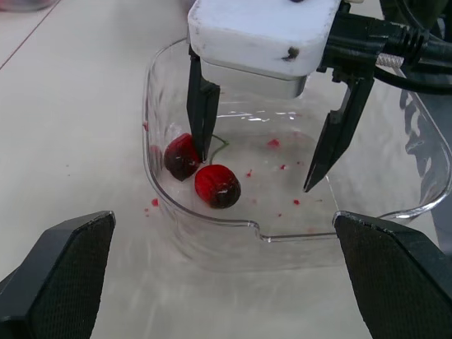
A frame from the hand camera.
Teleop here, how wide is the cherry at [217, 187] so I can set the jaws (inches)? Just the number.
1.3
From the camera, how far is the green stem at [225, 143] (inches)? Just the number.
10.6
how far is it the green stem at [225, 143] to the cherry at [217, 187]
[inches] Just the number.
2.4
